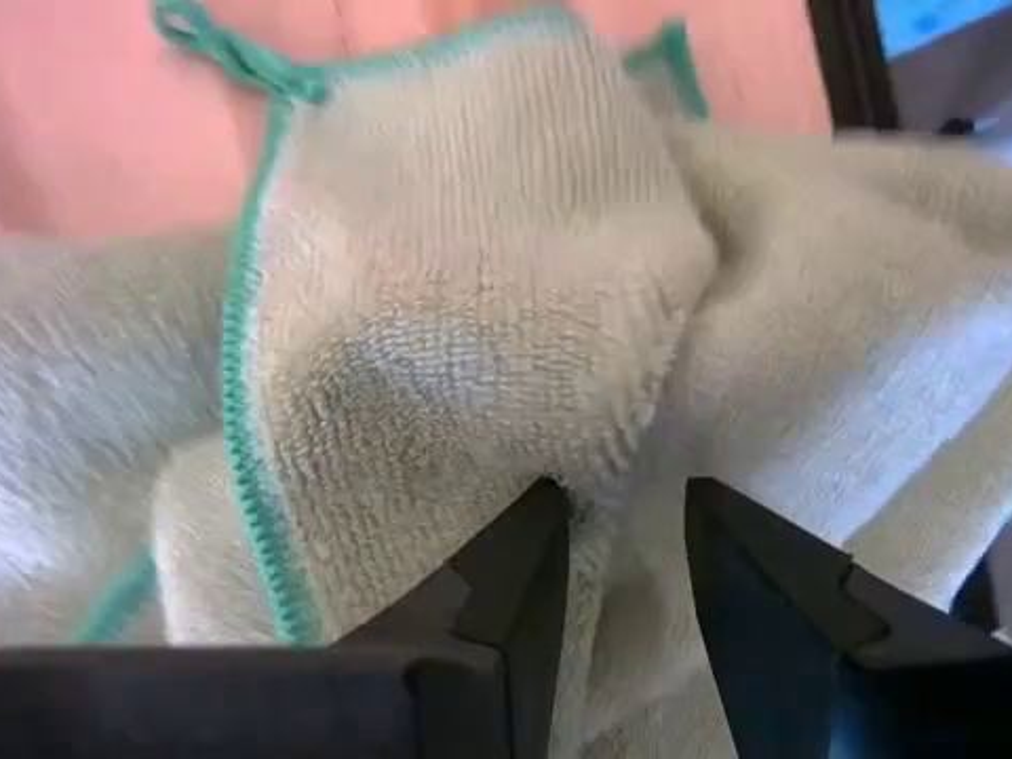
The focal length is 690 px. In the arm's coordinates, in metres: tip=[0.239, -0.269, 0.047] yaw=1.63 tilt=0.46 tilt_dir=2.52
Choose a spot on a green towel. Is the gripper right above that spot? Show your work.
Green towel: at (612, 456)
Where the gripper would land: (629, 504)
Offset right in the image ≈ -0.006 m
Offset up in the image ≈ 0.009 m
Image right, in the arm's axes = (cos(yaw), sin(yaw)) = (cos(1.63), sin(1.63)) = (-0.059, 0.998)
Image up, in the arm's axes = (-sin(yaw), cos(yaw)) = (-0.998, -0.059)
Move = offset right × image right + offset up × image up = -0.006 × (-0.059, 0.998) + 0.009 × (-0.998, -0.059) = (-0.009, -0.007) m
Goal = tip + move = (0.239, -0.269) + (-0.009, -0.007) = (0.230, -0.276) m
Distance to move = √((-0.009)² + (-0.007)²) = 0.011 m
Lined up (within 0.02 m)? 0.011 < 0.02, so yes
